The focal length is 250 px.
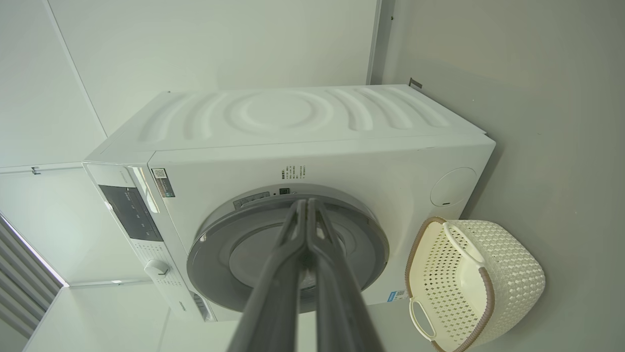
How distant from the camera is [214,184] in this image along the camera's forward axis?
452mm

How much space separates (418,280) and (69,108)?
54.34 inches

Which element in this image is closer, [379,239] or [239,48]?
[379,239]

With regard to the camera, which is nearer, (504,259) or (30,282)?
(504,259)

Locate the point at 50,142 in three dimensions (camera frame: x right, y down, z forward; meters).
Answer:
(-1.109, -0.140, 0.992)

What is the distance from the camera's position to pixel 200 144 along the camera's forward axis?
0.449 metres

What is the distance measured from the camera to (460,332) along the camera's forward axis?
571mm

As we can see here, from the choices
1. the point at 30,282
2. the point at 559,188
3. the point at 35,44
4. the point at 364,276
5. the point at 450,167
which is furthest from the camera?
the point at 30,282

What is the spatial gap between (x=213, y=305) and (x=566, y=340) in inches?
29.29

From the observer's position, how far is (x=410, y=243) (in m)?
0.643

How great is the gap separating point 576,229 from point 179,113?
77.4 centimetres

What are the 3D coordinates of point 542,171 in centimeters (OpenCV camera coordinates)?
(40.2, -0.8, 42.9)

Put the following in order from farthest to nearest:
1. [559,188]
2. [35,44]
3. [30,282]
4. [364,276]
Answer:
[30,282]
[35,44]
[364,276]
[559,188]

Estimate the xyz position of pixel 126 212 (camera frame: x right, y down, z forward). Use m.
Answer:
(-0.357, 0.070, 0.466)

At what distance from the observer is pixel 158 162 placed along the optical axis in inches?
16.19

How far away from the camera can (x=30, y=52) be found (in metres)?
0.809

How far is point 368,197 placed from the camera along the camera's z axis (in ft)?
1.724

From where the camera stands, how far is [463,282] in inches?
25.30

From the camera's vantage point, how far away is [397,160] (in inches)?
18.94

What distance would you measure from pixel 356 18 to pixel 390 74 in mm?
243

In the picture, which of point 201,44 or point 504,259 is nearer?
point 504,259

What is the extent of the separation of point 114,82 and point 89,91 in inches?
4.28

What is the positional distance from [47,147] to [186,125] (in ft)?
3.265
